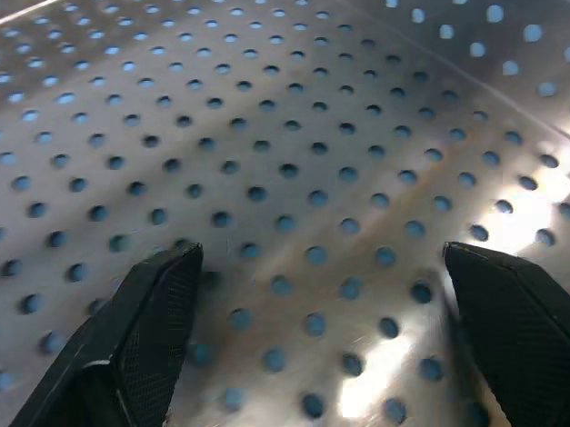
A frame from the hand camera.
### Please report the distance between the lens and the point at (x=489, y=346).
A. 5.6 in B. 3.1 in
B

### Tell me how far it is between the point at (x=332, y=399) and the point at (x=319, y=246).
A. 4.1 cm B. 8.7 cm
A

